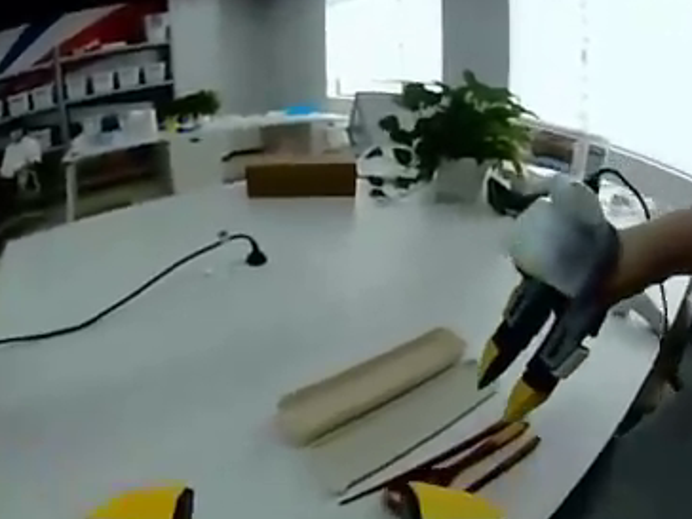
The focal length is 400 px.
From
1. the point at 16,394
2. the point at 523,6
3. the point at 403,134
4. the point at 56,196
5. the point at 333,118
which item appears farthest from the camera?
the point at 56,196

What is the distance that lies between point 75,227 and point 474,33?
293.5 centimetres

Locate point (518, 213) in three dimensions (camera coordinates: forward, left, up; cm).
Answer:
(102.8, -47.0, 13.3)

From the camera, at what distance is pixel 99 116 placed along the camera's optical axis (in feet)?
14.375

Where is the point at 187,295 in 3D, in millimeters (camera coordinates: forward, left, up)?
(608, 254, -54)

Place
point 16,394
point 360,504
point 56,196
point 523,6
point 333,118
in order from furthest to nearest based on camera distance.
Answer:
point 56,196
point 333,118
point 523,6
point 16,394
point 360,504

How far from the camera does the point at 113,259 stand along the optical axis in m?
0.740

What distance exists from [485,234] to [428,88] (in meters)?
0.452

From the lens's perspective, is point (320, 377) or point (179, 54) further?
point (179, 54)

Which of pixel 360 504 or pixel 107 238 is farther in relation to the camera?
pixel 107 238

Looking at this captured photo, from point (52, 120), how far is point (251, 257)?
5362 millimetres

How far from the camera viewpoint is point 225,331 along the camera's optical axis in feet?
1.706

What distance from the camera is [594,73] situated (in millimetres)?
2041

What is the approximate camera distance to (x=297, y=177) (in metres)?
1.081

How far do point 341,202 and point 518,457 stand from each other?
831 millimetres

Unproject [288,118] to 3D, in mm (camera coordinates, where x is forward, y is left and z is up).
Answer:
(3368, 488, 1245)

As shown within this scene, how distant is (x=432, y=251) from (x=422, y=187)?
484 millimetres

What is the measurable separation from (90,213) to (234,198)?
3180mm

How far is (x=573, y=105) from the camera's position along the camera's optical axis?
2.239 meters

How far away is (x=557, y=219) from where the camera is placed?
244 millimetres

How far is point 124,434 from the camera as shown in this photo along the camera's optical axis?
1.124 ft

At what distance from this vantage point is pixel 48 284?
640mm

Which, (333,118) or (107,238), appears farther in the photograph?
(333,118)
